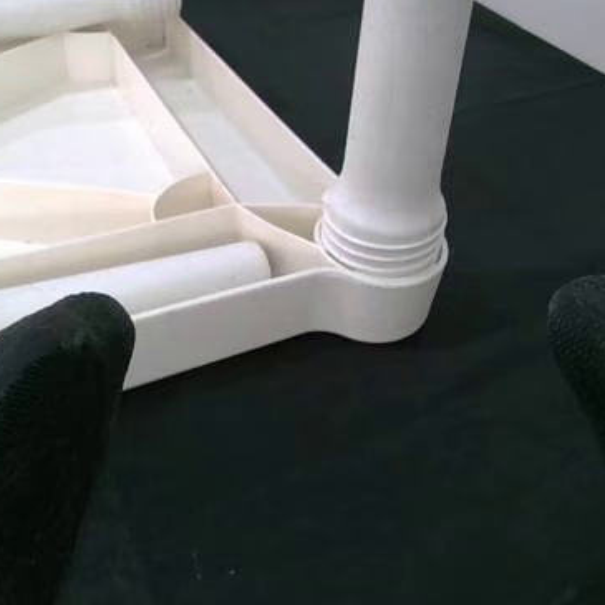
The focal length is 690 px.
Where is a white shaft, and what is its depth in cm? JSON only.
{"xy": [385, 209], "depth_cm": 24.2}
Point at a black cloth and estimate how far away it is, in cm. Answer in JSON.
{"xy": [315, 483], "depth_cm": 23.0}
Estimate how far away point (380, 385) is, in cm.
26.4
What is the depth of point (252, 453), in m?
0.237
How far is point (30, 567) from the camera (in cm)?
6.7
